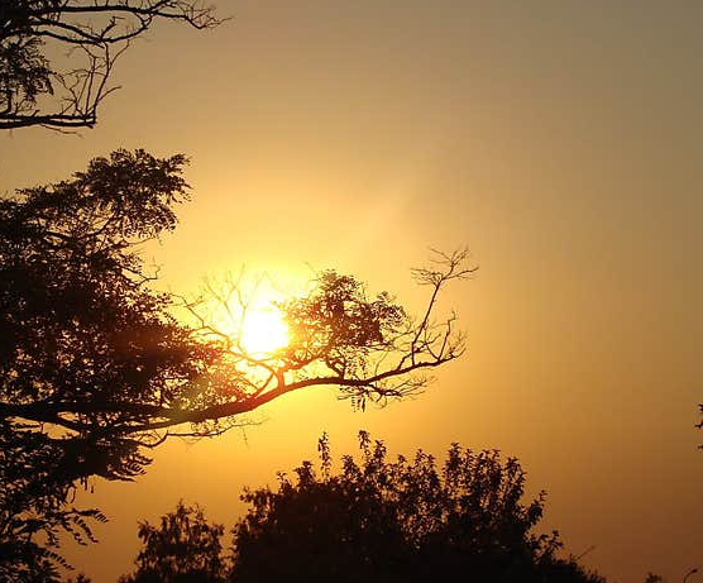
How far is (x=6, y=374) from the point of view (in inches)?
869

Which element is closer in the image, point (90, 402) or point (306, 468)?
point (90, 402)

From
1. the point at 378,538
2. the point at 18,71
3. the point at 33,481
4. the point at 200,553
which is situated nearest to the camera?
the point at 33,481

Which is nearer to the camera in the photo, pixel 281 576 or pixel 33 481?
pixel 33 481

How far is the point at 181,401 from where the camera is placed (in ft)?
79.1

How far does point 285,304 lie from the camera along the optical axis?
25567 mm

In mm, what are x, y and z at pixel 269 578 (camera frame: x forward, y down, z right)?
(26147, 6568, -1866)

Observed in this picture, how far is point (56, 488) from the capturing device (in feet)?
68.5

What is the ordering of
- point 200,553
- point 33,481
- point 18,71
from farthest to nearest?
point 200,553 > point 18,71 > point 33,481

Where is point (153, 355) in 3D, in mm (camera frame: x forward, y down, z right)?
(23365, 1314, -4027)

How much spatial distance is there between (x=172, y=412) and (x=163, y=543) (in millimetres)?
37248

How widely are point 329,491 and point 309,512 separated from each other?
128cm

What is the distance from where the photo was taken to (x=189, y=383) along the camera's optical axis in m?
24.3

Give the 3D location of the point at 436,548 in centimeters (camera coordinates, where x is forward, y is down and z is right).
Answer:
(2924, 655, 218)

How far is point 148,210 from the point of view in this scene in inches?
1003

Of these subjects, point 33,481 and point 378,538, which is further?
point 378,538

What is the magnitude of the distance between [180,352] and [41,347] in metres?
3.17

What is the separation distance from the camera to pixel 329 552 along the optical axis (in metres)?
27.1

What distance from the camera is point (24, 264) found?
21.8 m

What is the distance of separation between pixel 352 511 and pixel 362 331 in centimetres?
784

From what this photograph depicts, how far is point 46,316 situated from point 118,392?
7.06ft

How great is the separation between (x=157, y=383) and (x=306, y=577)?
5.65m

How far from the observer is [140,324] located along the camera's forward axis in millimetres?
23538
